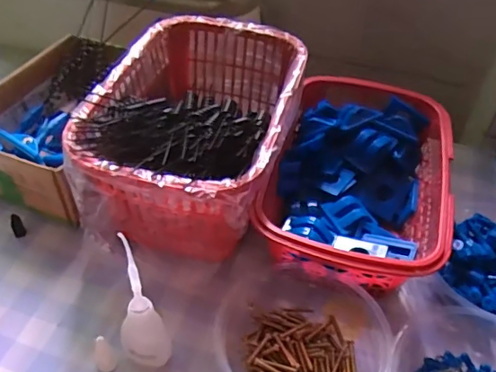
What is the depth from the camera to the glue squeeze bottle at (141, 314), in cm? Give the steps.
Opposite edges: (116, 233), (169, 357)
True span across the line of sight ≈ 8.5 cm
Span in the image = √((169 − 116)² + (357 − 233)²) = 135 px
Focal length ≈ 500 px
Distance from the camera = focal length × true span ÷ span in the image = 500 × 8.5 ÷ 135 = 31.5 cm
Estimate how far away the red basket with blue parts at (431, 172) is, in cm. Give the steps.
Opposite edges: (362, 79), (362, 285)
True span across the line of sight ≈ 17.9 cm
Span in the image = 285 − 79 = 206 px
Distance from the camera = focal length × true span ÷ span in the image = 500 × 17.9 ÷ 206 = 43.4 cm
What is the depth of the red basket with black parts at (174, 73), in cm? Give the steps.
Opposite edges: (63, 131), (287, 131)
True span across the line of sight ≈ 20.1 cm
Span in the image = 287 − 63 = 224 px
Distance from the camera = focal length × true span ÷ span in the image = 500 × 20.1 ÷ 224 = 44.9 cm
